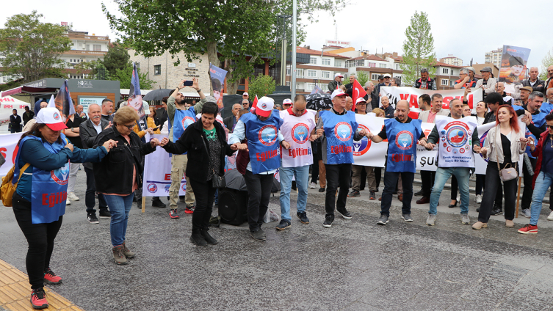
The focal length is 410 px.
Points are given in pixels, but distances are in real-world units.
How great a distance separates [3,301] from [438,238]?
5417mm

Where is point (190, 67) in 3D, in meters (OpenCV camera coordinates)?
(-10.47, -10.78, 50.44)

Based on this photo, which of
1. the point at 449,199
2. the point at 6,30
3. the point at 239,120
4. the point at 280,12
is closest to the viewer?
the point at 239,120

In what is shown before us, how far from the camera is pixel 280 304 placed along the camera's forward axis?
3.85 meters

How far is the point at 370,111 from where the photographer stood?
39.0 feet

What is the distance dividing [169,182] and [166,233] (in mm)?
1886

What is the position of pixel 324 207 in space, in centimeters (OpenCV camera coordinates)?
(93, 102, 805)

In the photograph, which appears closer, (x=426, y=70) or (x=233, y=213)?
(x=233, y=213)

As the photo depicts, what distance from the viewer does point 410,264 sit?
16.3 ft

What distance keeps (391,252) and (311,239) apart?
3.82ft

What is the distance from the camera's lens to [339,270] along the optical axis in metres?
4.77

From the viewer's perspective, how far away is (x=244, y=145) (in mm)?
5719

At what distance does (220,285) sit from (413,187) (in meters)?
7.62

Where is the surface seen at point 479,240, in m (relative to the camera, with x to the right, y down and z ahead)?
(2.96, 1.23, 6.02)

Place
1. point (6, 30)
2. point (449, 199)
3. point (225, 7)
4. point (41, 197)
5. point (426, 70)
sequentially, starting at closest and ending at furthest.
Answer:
point (41, 197)
point (449, 199)
point (426, 70)
point (225, 7)
point (6, 30)

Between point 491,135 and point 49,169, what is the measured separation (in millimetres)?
6284

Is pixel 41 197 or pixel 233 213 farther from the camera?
pixel 233 213

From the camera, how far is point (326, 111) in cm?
684

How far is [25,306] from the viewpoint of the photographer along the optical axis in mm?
3887

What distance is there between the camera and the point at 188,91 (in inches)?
1861

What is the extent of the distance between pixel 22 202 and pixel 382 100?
27.9 ft

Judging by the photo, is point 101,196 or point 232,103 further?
point 232,103

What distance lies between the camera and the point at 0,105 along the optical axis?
82.2ft
